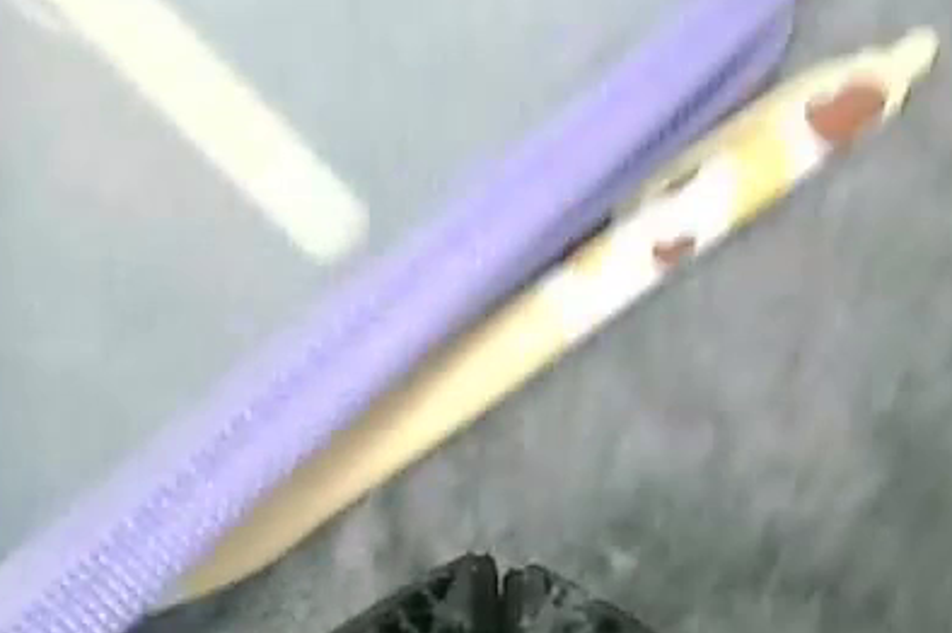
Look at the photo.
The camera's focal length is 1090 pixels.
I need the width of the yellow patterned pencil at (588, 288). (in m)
0.011 m
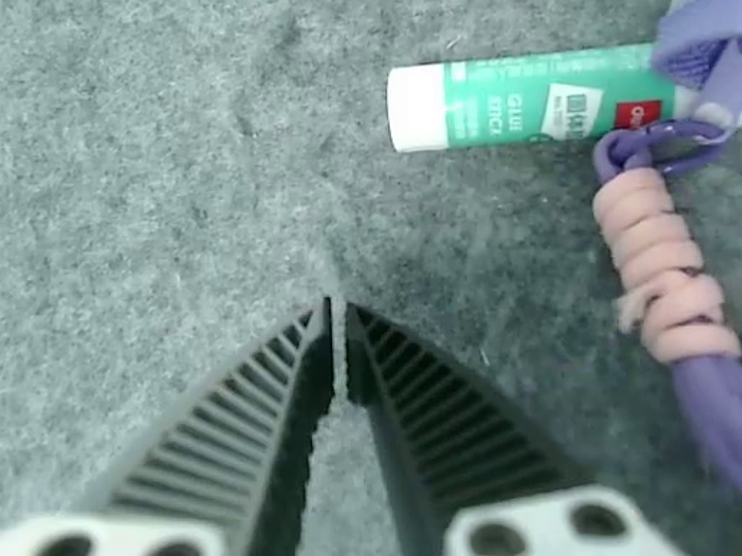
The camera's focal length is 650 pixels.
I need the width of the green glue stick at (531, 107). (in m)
0.019 m
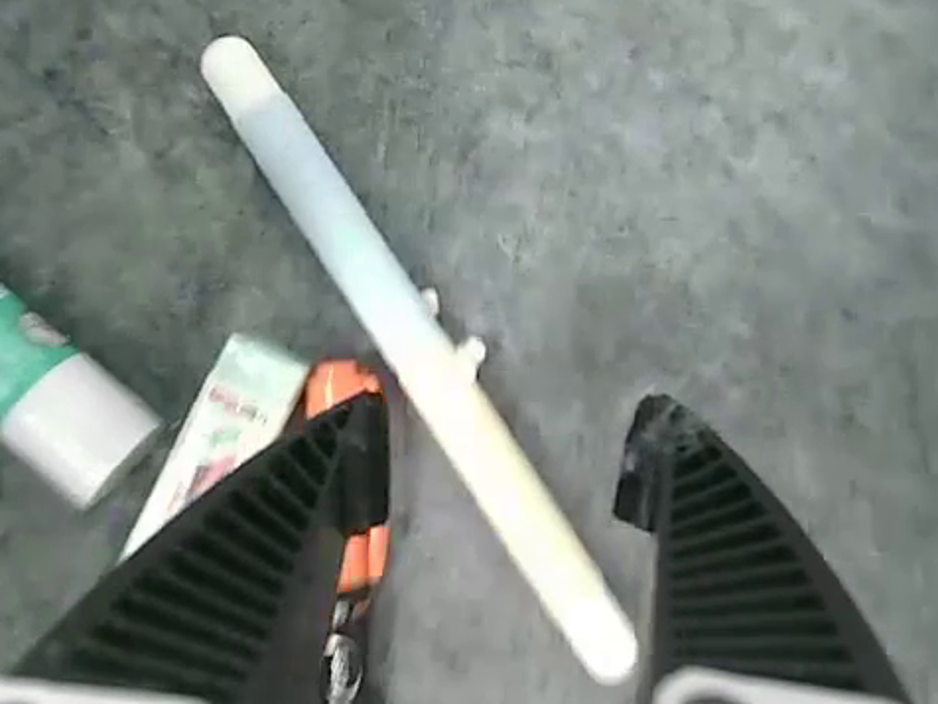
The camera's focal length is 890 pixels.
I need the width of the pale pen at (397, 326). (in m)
0.012 m
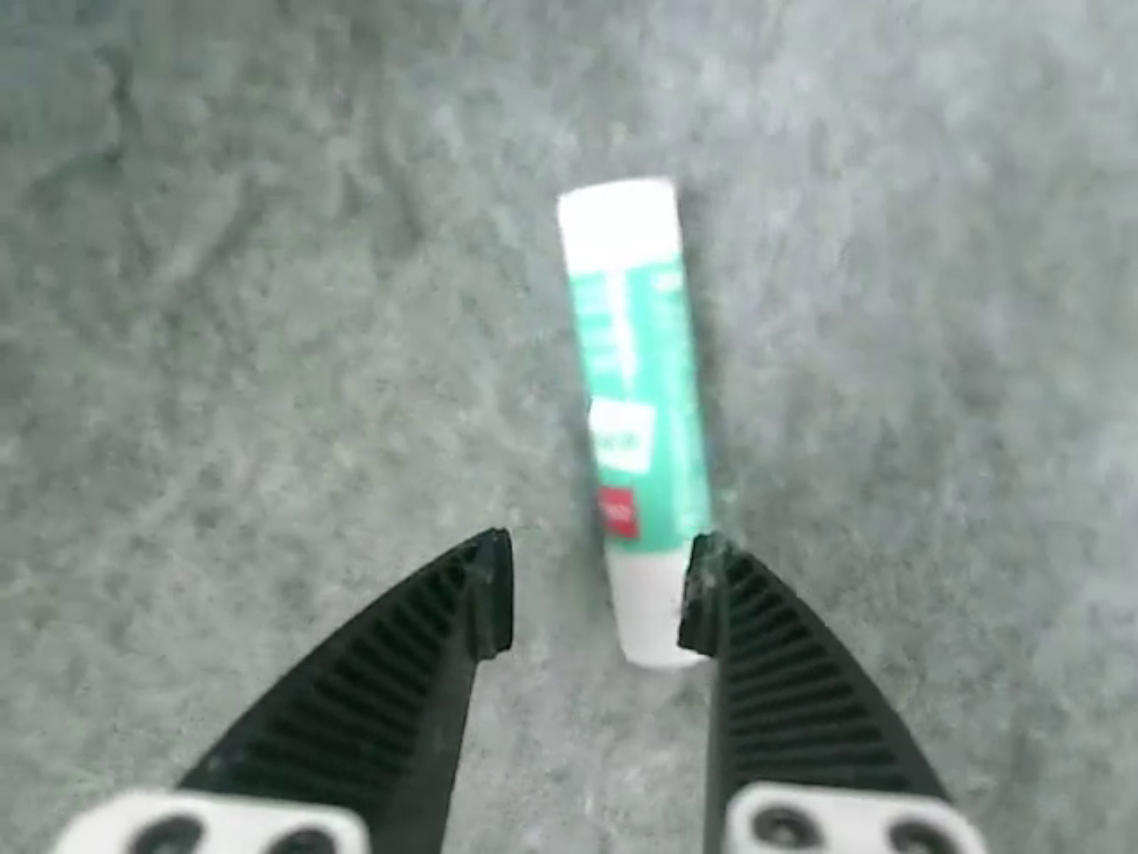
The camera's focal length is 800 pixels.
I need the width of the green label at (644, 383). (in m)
0.019 m
